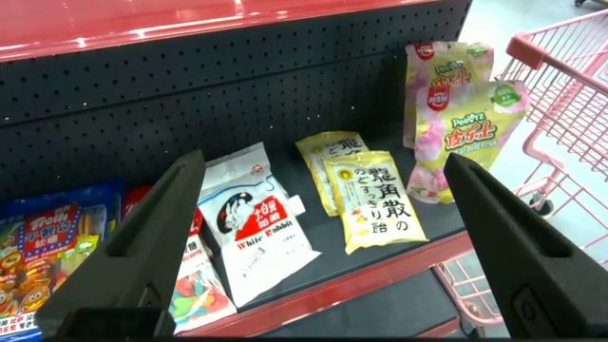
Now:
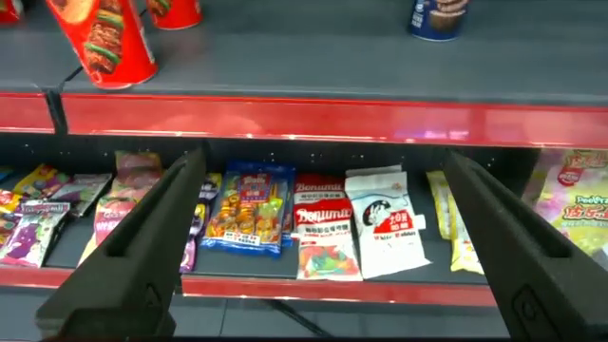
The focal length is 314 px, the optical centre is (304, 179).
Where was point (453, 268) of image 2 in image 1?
[349, 250]
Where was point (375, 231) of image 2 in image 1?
[238, 237]
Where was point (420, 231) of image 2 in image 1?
[298, 217]
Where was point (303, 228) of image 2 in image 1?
hidden
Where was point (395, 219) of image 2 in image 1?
[262, 213]
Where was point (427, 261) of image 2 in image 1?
[316, 253]
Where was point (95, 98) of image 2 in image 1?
out of view
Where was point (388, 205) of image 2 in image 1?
[249, 197]
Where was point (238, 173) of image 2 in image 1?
[22, 217]
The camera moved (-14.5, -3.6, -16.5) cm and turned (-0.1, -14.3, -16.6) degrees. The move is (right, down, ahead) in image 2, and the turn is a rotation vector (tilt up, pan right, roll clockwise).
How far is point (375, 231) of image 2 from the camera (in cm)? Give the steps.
In image 1: (238, 237)
Lens distortion: small
Without the rotation = (238, 237) rotated by (0.1, 14.3, 16.6) degrees = (303, 225)
Parallax in x = 303 - 375 = -72 px
Pixels from centre = 303 - 304 = -1 px
Depth = (focal length * move right - pixels from centre * move ahead) / parallax = (314 * (-14.5) - (-1) * (-16.5)) / (-72) = (-4553 - 16.5) / (-72) = -4569.5 / (-72) = 63.5 cm
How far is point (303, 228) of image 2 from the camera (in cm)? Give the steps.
In image 1: hidden, so can't triangulate
Estimated depth: about 63.5 cm
